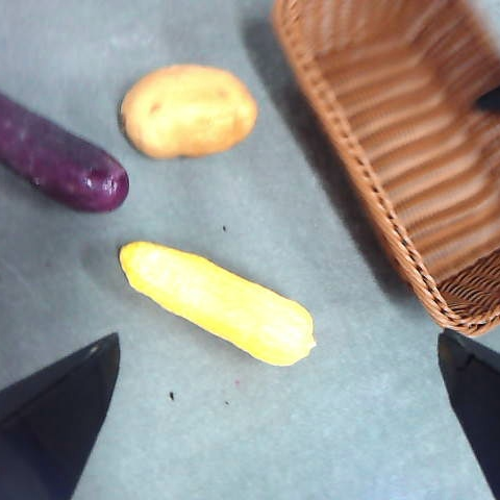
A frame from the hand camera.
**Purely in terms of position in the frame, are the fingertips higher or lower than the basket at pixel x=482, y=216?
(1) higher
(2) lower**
(2) lower

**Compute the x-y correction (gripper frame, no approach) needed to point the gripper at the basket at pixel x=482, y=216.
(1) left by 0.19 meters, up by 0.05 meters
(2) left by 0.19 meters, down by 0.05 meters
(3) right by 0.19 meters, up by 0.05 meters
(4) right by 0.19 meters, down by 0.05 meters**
(4) right by 0.19 meters, down by 0.05 meters

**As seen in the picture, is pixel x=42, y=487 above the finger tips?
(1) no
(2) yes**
(1) no

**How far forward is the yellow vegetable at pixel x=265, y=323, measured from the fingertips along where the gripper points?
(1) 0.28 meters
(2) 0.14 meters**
(2) 0.14 meters

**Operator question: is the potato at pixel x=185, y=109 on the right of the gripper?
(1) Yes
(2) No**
(2) No

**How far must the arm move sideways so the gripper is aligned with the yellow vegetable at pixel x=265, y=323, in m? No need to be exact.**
Left by 0.01 meters

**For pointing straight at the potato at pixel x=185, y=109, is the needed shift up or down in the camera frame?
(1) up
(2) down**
(1) up

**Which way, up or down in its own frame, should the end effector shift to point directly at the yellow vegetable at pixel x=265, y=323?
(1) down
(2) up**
(1) down

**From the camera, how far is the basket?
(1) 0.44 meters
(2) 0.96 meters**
(1) 0.44 meters

